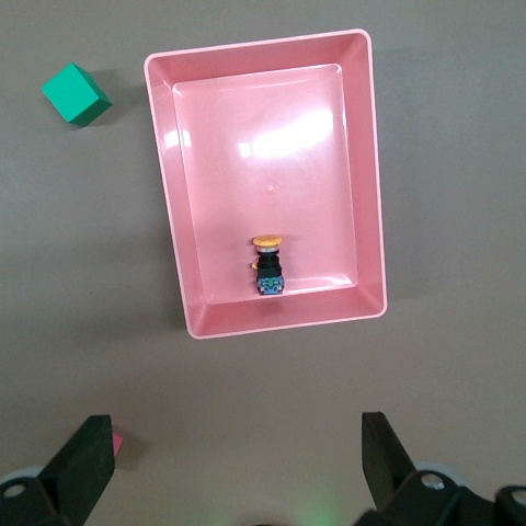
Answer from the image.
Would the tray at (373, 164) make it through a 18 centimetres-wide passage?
no
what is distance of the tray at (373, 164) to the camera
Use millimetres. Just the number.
483
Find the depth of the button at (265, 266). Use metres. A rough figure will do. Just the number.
0.56
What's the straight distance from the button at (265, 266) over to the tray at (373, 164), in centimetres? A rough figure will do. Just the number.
19
